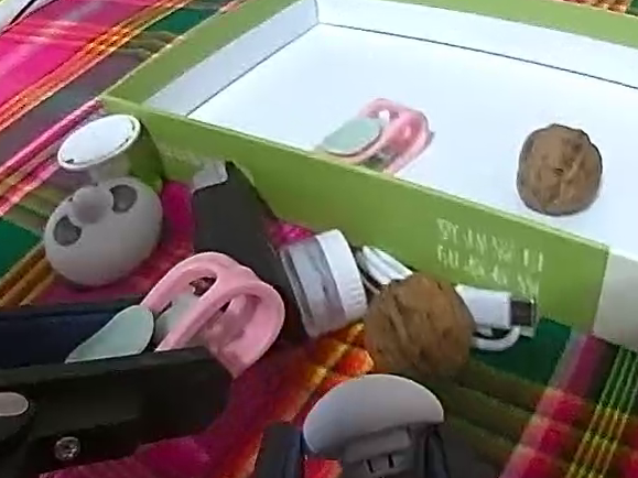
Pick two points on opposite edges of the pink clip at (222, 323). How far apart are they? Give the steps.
True size ≈ 2.7 cm
Opposite edges: (163, 277), (263, 354)
Size in the image = √((263 - 163)² + (354 - 277)²) = 126 px
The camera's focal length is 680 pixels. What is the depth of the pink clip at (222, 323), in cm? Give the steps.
Depth = focal length · true size / size in the image = 680 · 2.7 / 126 = 14.6 cm
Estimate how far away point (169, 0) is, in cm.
42.8
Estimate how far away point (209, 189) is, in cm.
21.5
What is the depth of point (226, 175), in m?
0.218
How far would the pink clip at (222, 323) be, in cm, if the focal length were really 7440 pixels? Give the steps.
Depth = focal length · true size / size in the image = 7440 · 2.7 / 126 = 159.4 cm
